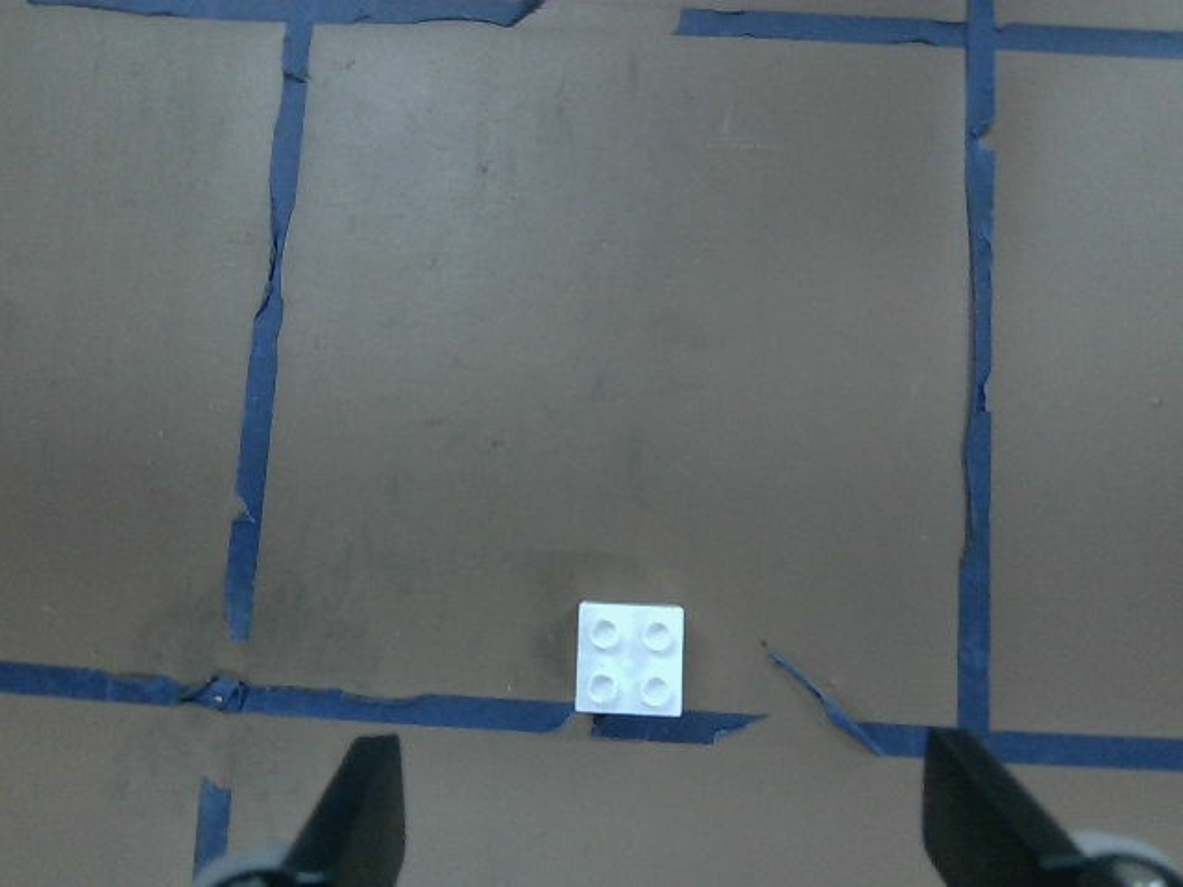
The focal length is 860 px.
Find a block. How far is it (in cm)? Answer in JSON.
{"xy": [631, 642], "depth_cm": 25.7}
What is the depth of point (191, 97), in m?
0.30
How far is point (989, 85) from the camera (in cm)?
29.5
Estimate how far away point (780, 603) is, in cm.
27.8
